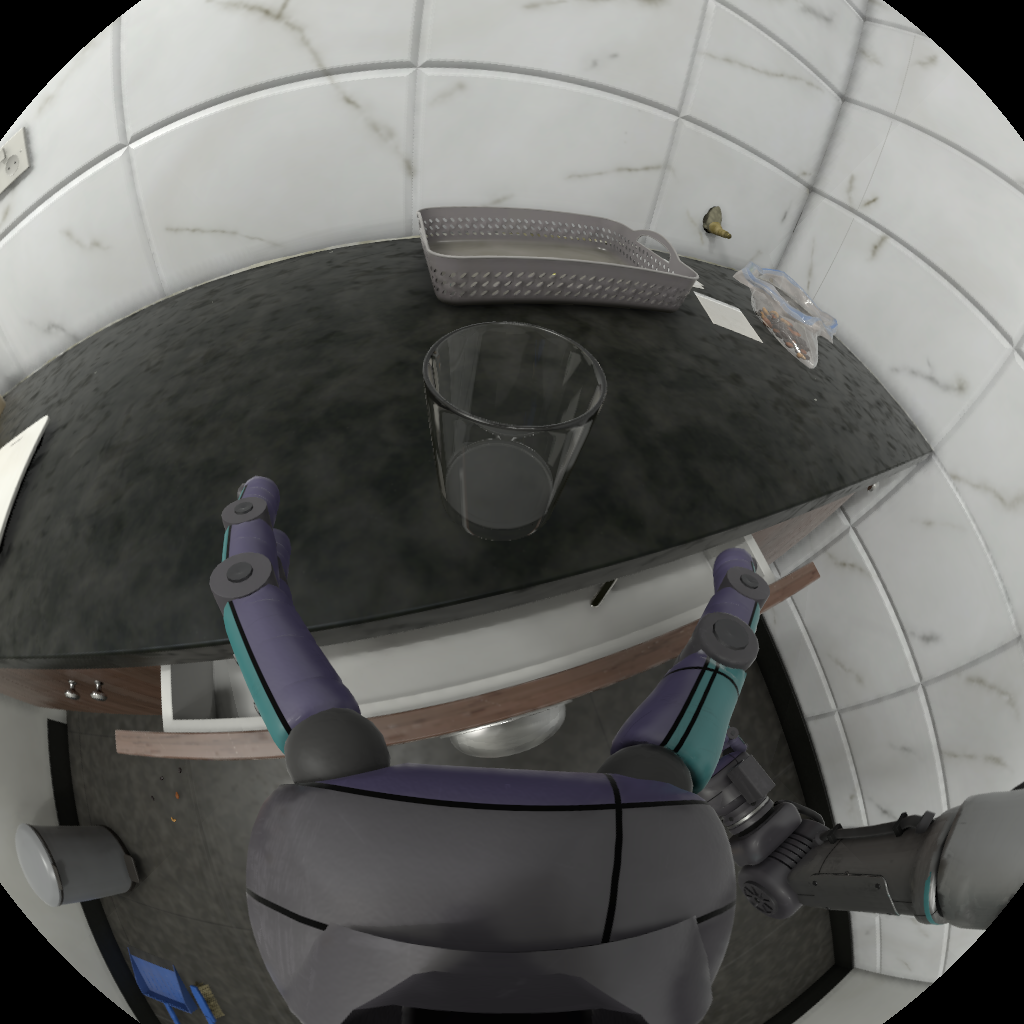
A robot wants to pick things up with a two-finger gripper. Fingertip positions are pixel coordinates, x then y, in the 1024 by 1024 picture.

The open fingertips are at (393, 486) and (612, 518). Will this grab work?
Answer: No

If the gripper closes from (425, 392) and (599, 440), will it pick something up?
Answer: Yes

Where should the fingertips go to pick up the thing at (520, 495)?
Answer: [[418, 405], [600, 431]]

